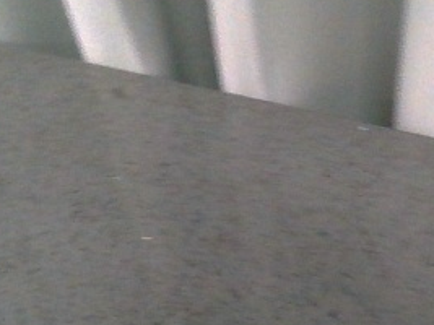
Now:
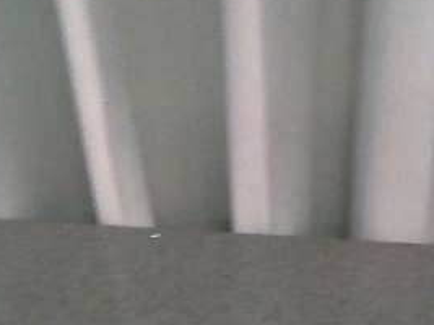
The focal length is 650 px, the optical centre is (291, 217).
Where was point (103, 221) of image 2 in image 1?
[410, 125]
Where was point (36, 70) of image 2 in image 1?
out of view
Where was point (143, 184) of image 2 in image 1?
out of view
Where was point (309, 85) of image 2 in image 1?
out of view
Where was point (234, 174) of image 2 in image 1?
out of view
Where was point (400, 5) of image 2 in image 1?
out of view
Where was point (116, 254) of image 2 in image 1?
out of view
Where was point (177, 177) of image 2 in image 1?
out of view
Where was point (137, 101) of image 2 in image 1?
out of view
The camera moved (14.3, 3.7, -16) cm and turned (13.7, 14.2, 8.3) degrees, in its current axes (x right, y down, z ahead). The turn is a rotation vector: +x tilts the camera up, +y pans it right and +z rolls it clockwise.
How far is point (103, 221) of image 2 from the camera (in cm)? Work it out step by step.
Match in image 1: (410, 125)
Lens distortion: small
Without the rotation = (410, 125) rotated by (-13.7, -14.2, -8.3) degrees = (244, 277)
Parallax in x = 244 - 103 = 141 px
Pixels from centre = 244 - 291 = -47 px
Depth = (focal length * move right - pixels from centre * move ahead) / parallax = (650 * 14.3 - (-47) * (-16)) / 141 = (9295 - 752) / 141 = 8543 / 141 = 60.6 cm
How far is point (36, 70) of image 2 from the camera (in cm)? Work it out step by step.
Match in image 1: out of view, so can't triangulate
Depth ~ 55.6 cm
